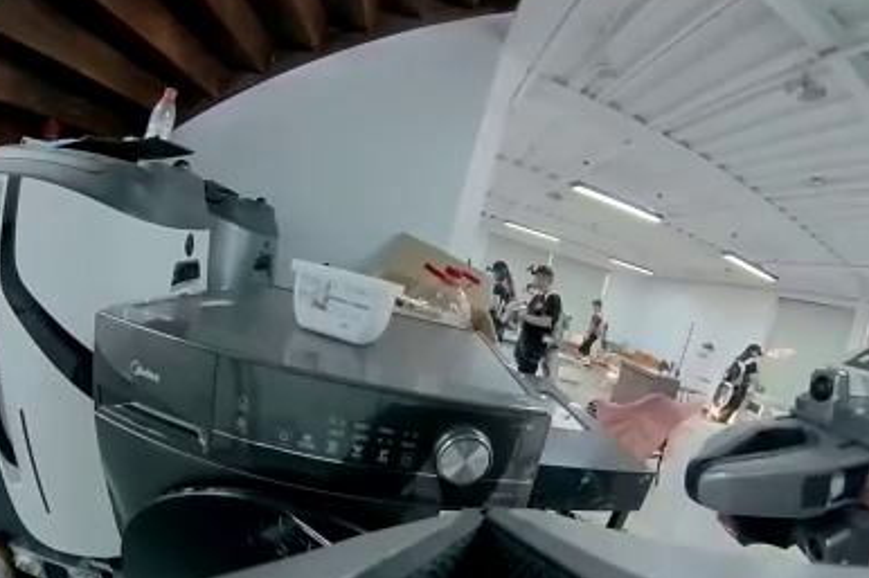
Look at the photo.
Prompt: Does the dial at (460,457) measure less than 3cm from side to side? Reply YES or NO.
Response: NO

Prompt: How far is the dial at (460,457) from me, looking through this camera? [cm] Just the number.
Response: 36.0

